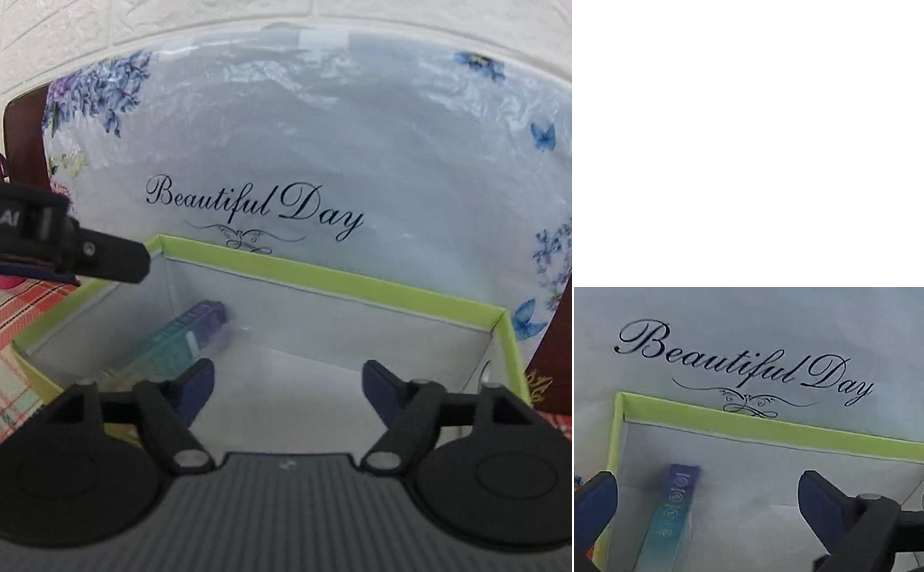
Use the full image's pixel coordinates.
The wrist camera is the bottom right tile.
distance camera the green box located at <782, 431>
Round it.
Close to 26 centimetres.

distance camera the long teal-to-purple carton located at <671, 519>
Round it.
Close to 23 centimetres.

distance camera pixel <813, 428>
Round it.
Close to 26 centimetres.

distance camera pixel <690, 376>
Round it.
Close to 23 centimetres.

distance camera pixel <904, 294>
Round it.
Close to 21 centimetres.

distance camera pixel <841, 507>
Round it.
Close to 11 centimetres.

